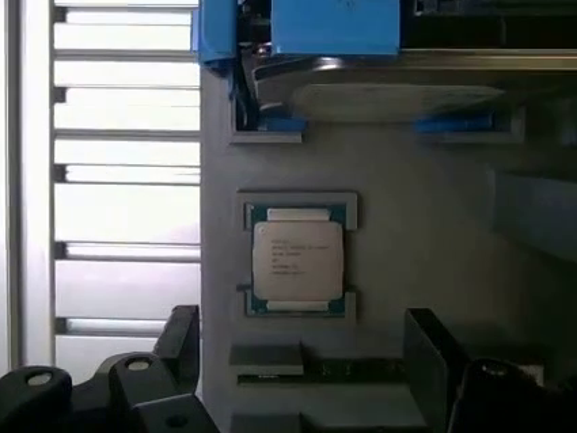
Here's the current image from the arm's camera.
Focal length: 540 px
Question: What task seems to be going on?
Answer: Handling computer parts with a gripper

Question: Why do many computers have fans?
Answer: Fans move air through the computer to carry heat away from its parts.

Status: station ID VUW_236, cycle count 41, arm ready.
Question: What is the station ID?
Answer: VUW_236

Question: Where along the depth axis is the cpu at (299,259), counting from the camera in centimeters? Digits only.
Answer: 25.2

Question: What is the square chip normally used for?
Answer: It carries out a computer's instructions and calculations.

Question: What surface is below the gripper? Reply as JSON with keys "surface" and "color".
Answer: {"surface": "flat fixture panel with raised holders", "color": "grey"}

